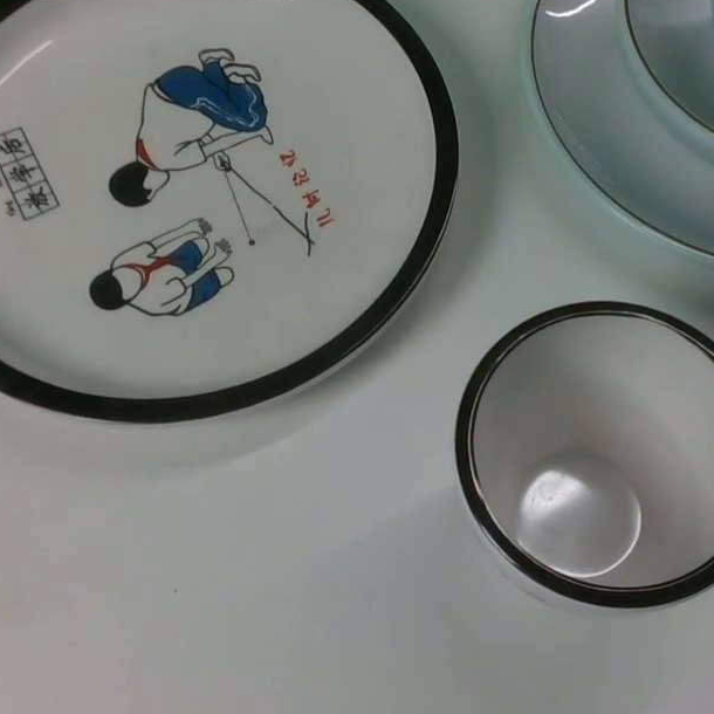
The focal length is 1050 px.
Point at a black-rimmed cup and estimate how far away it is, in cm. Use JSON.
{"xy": [616, 452], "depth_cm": 31.9}
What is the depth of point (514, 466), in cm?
28.8
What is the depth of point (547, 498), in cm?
32.1
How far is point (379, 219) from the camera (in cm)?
35.8
